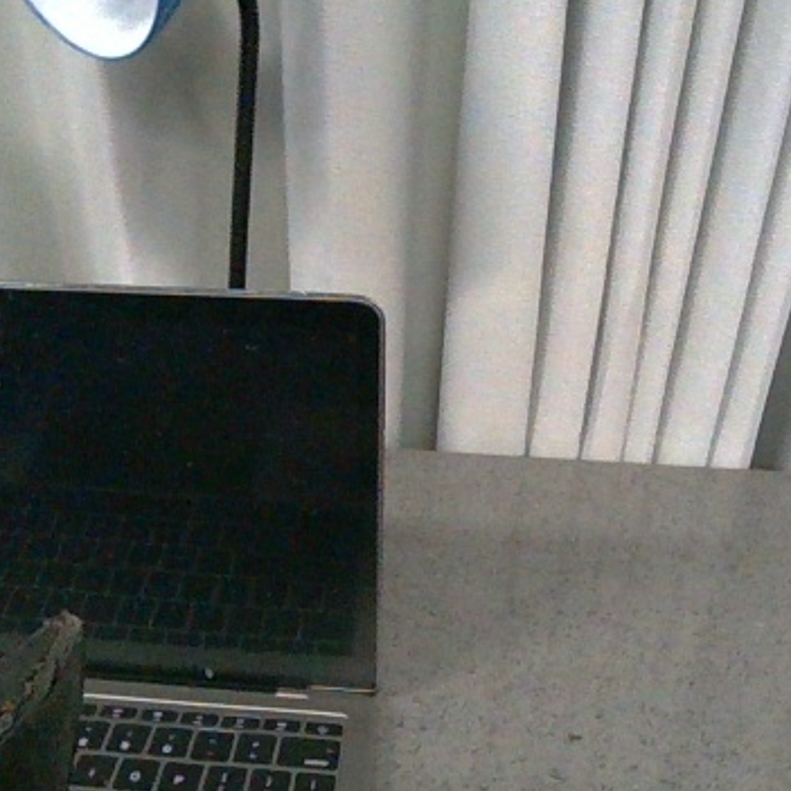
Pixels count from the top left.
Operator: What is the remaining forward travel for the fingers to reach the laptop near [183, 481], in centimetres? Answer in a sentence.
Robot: For the fingertips to be even with the laptop near [183, 481], the arm must advance 22.0cm.
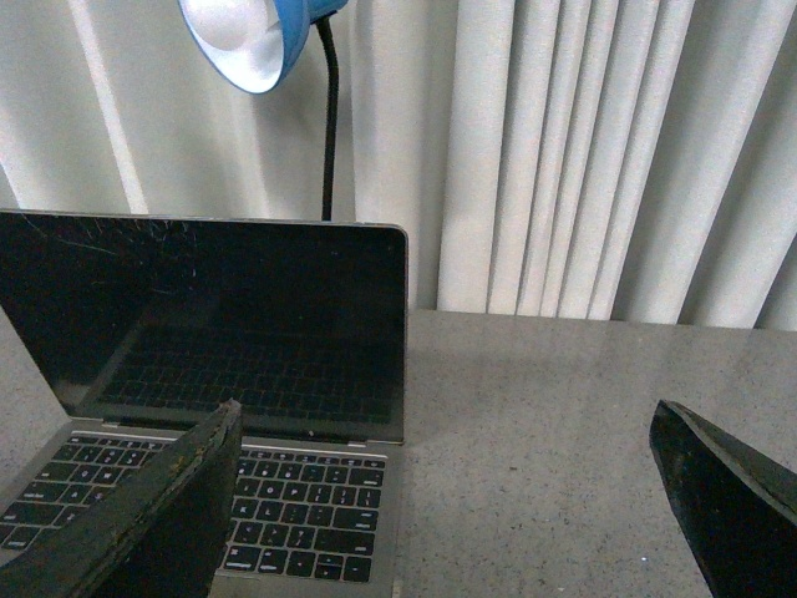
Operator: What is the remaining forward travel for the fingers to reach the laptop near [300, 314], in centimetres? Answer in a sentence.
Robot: For the fingertips to be even with the laptop near [300, 314], the arm must advance 21.7cm.
